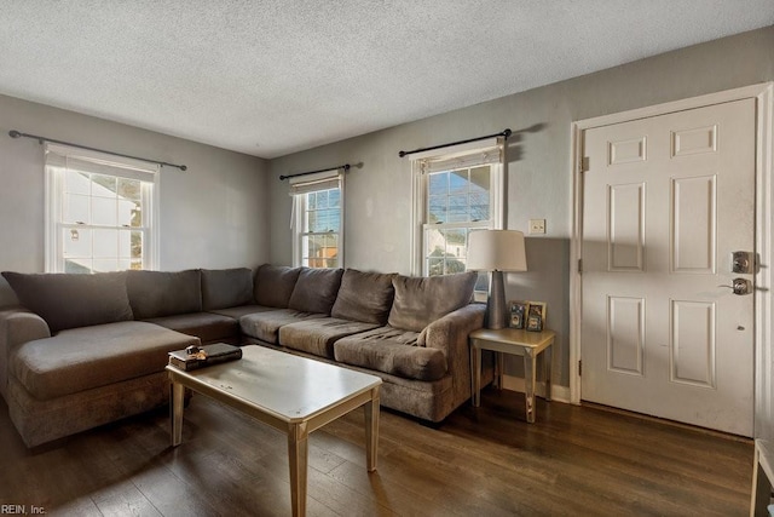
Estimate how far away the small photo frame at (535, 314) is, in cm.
267.4
